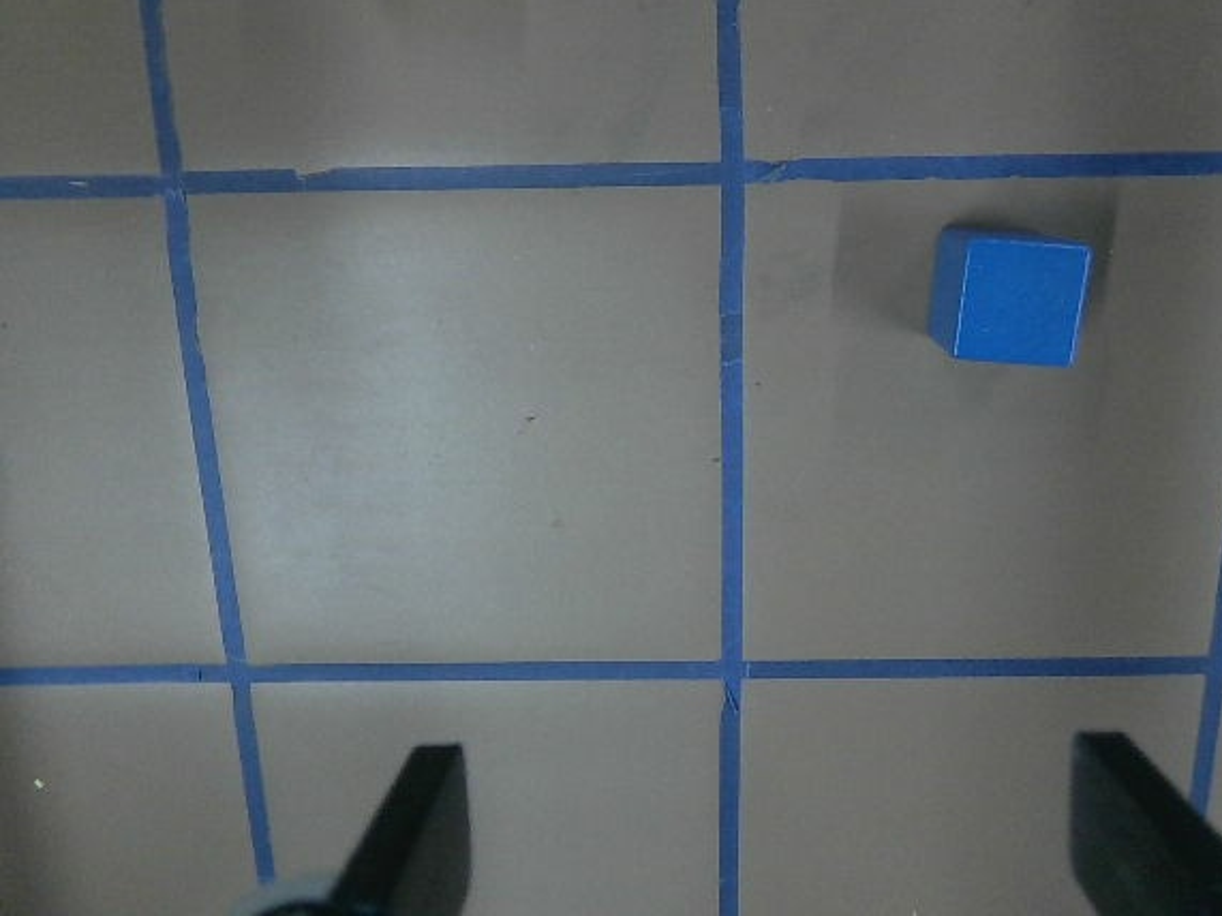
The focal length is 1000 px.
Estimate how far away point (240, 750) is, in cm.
50.7
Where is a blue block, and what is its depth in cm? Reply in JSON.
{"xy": [1006, 285], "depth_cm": 39.4}
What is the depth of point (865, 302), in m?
0.447
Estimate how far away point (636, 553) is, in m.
0.478
